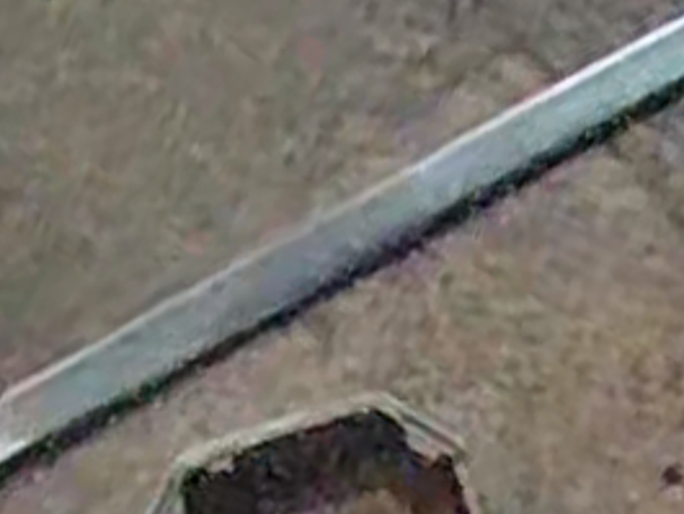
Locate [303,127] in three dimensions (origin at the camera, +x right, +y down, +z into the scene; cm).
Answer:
(-1.2, -4.0, 60.0)

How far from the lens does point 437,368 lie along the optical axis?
1.856ft

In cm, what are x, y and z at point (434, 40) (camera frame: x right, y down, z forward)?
(2.9, -6.9, 60.5)

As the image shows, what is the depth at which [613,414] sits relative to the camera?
1.843 feet

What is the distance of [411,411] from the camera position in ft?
1.80

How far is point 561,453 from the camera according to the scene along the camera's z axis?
0.56 meters

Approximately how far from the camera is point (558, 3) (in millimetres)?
605

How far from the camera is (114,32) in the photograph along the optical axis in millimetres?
617

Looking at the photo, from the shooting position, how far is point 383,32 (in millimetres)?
606

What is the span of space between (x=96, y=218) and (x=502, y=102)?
13.0 cm

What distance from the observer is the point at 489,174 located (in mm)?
579

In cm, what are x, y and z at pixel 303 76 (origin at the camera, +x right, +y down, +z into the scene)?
(-1.2, -5.7, 60.5)

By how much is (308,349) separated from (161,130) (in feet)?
0.29

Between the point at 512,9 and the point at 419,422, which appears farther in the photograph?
the point at 512,9

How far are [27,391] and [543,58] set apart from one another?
188mm

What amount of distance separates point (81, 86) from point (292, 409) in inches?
5.16

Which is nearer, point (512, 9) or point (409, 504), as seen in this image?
point (409, 504)

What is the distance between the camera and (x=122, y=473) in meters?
0.56

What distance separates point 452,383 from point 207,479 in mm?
76

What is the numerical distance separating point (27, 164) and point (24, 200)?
1.3cm
